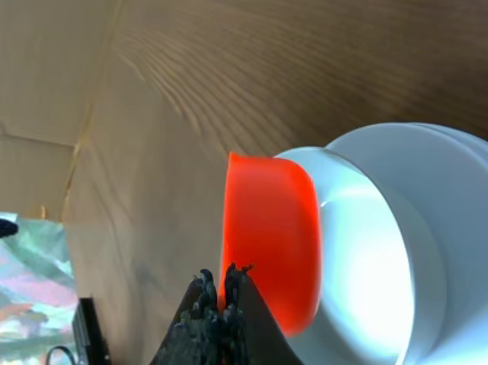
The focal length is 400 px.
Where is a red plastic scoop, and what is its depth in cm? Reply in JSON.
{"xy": [271, 241], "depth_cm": 11.5}
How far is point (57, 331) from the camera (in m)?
1.169
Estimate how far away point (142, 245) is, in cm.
53.9
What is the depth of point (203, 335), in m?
0.068
